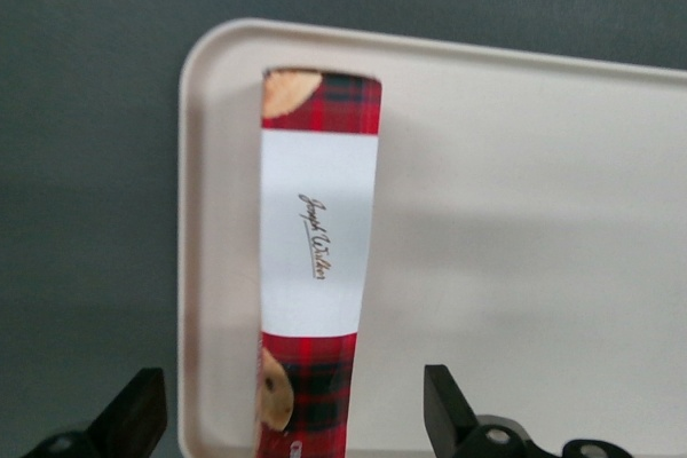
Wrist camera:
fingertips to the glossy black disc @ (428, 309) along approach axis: Not in this picture.
jaw tip to the pale tray @ (526, 233) distance: 15.9 cm.
